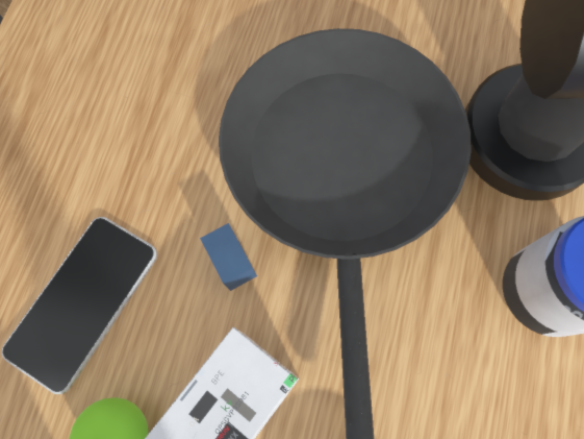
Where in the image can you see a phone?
(79, 306)

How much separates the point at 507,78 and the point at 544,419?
321mm

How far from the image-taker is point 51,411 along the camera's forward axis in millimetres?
486

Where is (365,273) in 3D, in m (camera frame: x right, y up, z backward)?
(0.071, -0.052, -0.510)

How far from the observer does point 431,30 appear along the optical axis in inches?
22.95

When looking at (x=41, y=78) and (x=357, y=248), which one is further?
(x=41, y=78)

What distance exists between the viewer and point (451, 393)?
47.6cm

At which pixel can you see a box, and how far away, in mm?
(221,406), 410 mm

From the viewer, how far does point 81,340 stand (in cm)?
49.4

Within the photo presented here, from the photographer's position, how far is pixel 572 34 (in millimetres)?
331

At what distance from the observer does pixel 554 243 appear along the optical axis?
40.5cm

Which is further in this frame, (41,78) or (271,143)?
(41,78)

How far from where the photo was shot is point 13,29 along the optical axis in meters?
0.605

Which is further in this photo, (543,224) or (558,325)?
(543,224)

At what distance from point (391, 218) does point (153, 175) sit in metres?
0.248

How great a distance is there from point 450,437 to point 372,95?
340 millimetres

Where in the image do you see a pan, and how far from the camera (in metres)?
(346, 167), 0.537 metres

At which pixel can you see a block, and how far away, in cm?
(228,257), 47.5 cm

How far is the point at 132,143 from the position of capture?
55.8cm

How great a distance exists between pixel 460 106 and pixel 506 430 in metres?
0.297

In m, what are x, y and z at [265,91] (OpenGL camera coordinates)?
(-0.027, 0.134, -0.549)
